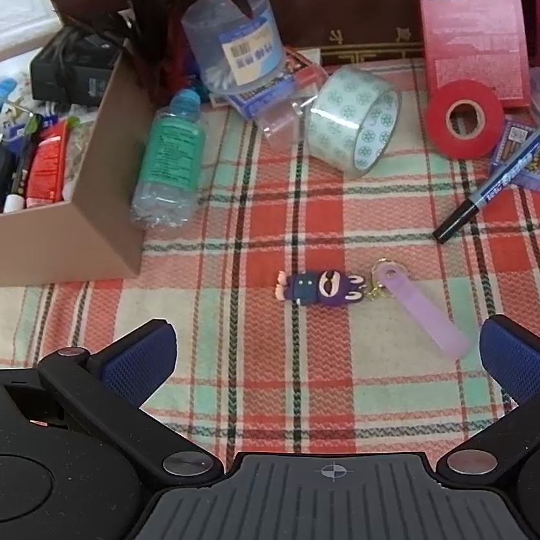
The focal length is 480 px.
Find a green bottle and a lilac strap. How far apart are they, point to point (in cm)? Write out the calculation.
Green bottle: at (170, 163), depth ≈ 39.7 cm
Lilac strap: at (424, 315), depth ≈ 35.5 cm
Offset across the image ≈ 23.9 cm
Depth offset = 39.7 − 35.5 = 4.2 cm
Total distance = √(offset across the image² + depth offset²) = √(23.9² + 4.2²) = 24.3 cm
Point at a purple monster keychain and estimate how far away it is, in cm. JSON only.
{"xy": [322, 287], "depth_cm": 36.3}
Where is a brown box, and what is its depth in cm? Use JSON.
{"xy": [7, 240], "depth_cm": 34.4}
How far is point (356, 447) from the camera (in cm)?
31.0
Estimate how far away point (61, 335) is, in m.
0.382
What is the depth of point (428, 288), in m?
0.374
